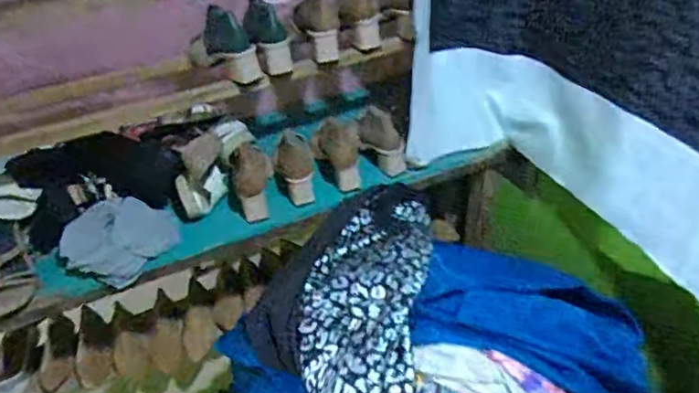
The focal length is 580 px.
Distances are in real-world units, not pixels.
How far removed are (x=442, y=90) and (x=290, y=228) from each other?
437 millimetres

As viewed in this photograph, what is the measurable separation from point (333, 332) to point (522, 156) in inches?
26.40

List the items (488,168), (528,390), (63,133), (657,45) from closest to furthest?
(528,390), (657,45), (63,133), (488,168)

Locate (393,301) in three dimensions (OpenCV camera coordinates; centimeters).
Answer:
(7.3, 17.4, 96.4)

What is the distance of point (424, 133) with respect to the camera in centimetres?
124.8

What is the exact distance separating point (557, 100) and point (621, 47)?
19.4cm

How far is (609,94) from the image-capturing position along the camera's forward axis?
1.057m

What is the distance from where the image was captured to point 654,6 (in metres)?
0.925

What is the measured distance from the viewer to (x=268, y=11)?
1.106 meters

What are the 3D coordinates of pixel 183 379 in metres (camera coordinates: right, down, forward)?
(-0.452, 0.498, 1.565)

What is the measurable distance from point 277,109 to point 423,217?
535mm

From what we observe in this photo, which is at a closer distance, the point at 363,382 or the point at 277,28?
the point at 363,382

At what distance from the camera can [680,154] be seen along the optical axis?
0.948 meters

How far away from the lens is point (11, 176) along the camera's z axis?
3.811 feet

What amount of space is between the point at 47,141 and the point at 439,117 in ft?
2.781

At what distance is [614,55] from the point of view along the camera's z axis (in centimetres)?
102.7

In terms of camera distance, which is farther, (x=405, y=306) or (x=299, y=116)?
(x=299, y=116)

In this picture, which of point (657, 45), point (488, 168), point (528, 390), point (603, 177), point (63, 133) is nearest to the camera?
point (528, 390)

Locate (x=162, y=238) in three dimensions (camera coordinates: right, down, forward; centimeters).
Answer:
(-37.5, 8.5, 114.8)

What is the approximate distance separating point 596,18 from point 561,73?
0.430 feet

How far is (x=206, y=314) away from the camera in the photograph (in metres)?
1.565

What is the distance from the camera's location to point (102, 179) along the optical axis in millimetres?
1187

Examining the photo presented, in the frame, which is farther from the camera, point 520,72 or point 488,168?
point 488,168
